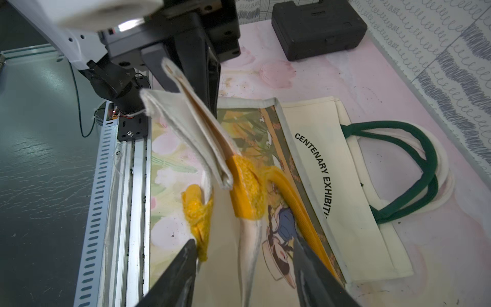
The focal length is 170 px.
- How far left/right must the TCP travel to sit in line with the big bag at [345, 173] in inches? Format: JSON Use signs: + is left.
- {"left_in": -8.8}
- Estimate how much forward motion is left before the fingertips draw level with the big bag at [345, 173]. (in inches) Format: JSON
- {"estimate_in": 10.1}
